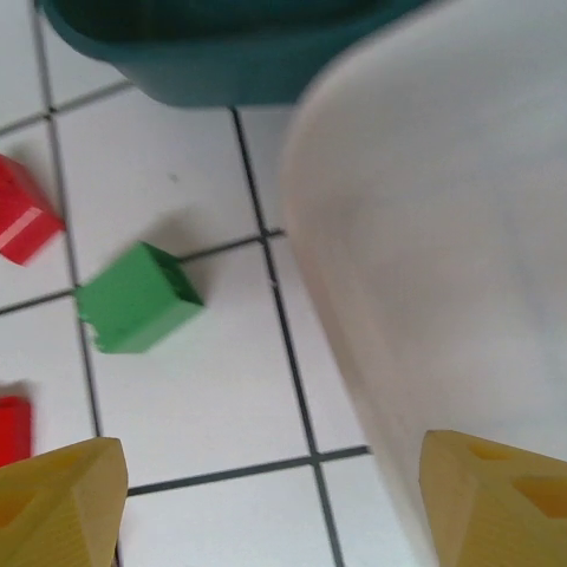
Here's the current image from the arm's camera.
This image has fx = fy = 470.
Operator: If I pad the canvas so the white bin at (462,168) ends up centred, which side needs the extra padding, left or right? Return JSON.
Robot: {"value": "right"}
Operator: Suppose a robot drags the white bin at (462,168) a little to the right. Relative to the image, is that away from the centre or toward the centre? Return JSON.
Robot: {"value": "away from the centre"}
